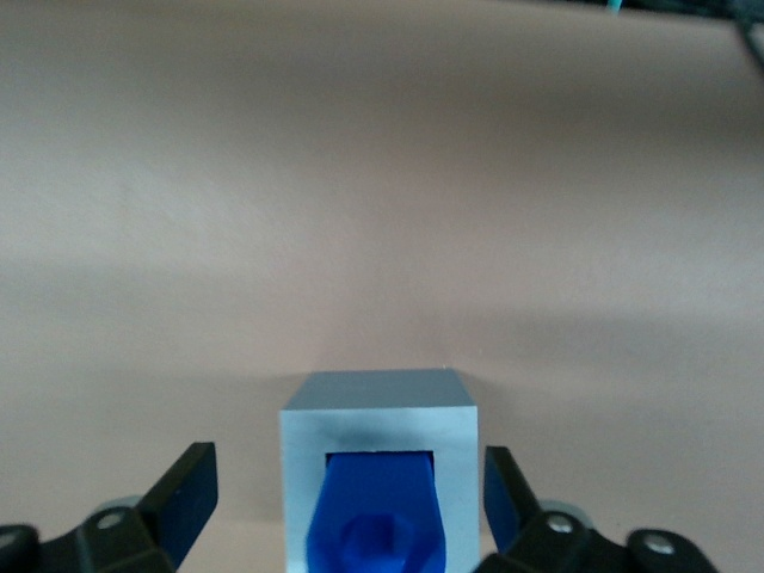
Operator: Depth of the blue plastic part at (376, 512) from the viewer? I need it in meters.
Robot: 0.17 m
